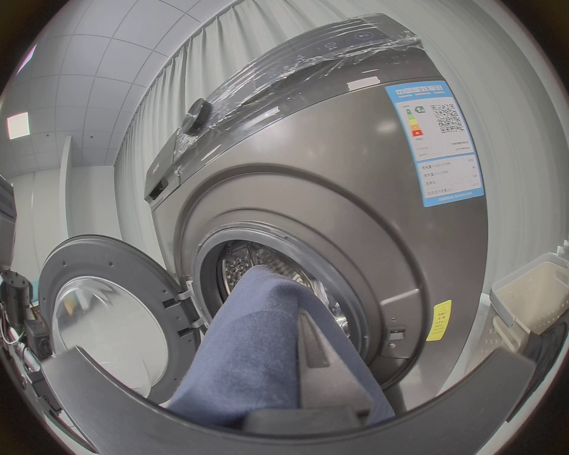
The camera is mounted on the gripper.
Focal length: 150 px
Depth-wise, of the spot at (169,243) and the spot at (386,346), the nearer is the spot at (386,346).
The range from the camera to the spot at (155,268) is 0.26 metres.
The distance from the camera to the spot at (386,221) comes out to 0.12 metres.
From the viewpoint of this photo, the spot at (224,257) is 0.32 metres away.
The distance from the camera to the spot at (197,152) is 0.19 metres.
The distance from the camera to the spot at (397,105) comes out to 0.09 metres.
